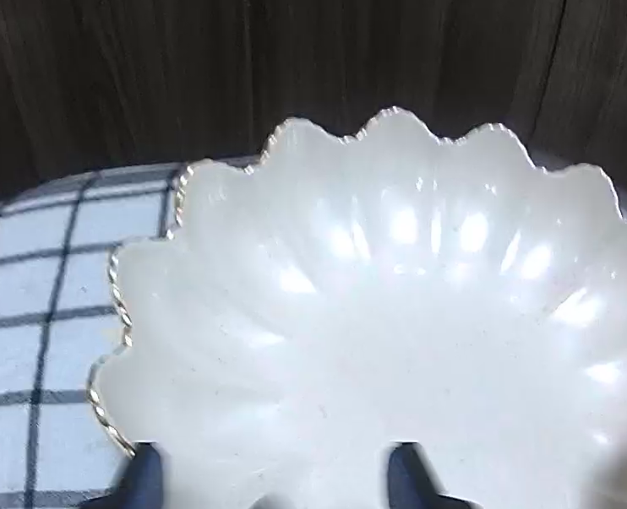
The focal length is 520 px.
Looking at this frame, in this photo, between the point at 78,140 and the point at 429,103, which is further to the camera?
the point at 429,103

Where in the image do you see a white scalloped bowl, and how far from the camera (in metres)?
(415, 338), 0.258 metres

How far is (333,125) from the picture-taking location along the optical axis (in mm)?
670

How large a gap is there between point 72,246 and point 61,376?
0.10m

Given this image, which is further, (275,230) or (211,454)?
(275,230)

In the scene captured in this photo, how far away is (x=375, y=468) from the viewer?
0.663ft

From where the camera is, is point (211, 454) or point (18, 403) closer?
point (211, 454)

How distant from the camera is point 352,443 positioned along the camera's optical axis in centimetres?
21.1

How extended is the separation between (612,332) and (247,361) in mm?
194

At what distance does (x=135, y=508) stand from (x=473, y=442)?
0.563 feet

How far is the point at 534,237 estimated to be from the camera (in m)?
0.28

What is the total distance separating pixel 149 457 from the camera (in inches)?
3.80

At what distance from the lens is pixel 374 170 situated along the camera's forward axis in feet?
0.96

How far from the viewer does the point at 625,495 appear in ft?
0.59

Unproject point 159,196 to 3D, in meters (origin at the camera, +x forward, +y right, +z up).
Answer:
(0.342, -0.104, 0.041)

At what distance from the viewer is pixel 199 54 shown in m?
0.60

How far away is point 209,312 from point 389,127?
147 mm

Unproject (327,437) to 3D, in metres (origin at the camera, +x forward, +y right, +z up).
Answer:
(0.213, 0.007, -0.078)
